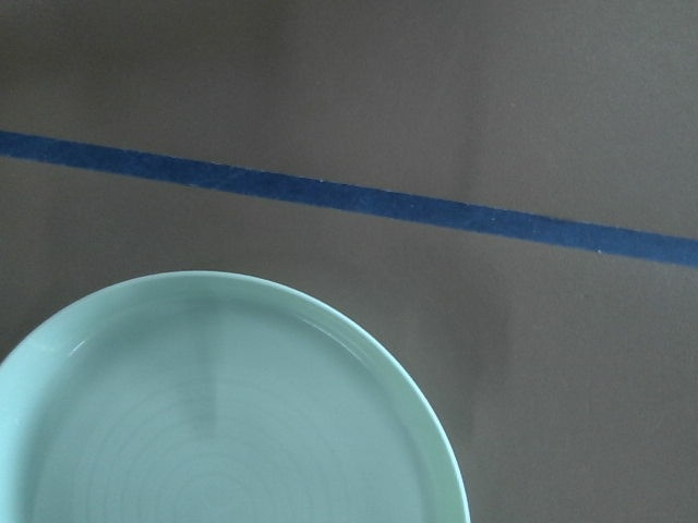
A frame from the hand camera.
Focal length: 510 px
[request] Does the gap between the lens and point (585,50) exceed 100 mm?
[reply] yep
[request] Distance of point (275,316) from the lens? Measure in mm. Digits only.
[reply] 182
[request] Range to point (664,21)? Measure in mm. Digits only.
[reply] 179
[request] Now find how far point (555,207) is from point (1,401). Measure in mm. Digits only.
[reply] 211
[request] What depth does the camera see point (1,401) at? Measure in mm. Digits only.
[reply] 181
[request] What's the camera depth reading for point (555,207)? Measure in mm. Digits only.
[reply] 182
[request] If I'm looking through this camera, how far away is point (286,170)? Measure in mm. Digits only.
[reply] 189
